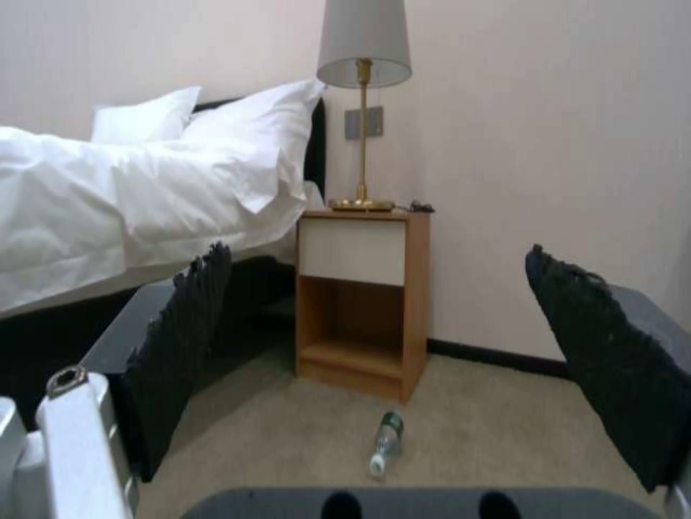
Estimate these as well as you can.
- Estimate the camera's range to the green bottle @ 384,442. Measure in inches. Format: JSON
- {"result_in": 32.9}
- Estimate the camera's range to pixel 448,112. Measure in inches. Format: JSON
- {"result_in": 52.9}
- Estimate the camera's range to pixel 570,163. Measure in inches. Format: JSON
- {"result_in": 46.4}
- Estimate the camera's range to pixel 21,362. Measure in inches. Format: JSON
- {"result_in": 24.3}
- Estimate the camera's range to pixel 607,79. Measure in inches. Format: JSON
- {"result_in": 44.1}
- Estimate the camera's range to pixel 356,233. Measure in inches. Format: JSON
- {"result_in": 42.6}
